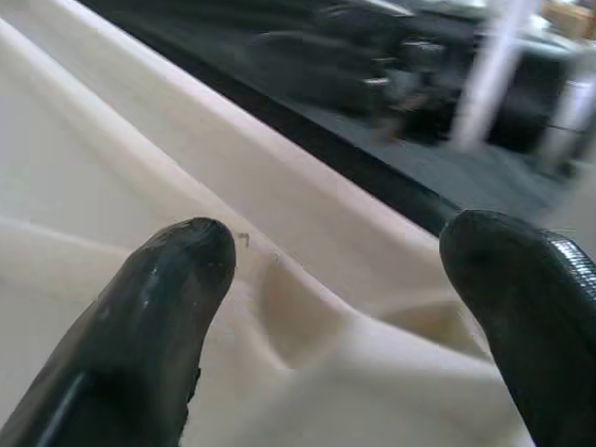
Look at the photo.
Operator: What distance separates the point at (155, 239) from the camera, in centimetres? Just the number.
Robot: 8
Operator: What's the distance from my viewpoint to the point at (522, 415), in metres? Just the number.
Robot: 0.07
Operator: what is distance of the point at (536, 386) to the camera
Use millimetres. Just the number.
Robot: 68
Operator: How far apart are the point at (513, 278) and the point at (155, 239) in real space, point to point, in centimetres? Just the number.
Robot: 6
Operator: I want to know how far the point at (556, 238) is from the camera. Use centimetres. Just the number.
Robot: 7
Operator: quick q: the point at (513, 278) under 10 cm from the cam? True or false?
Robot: true
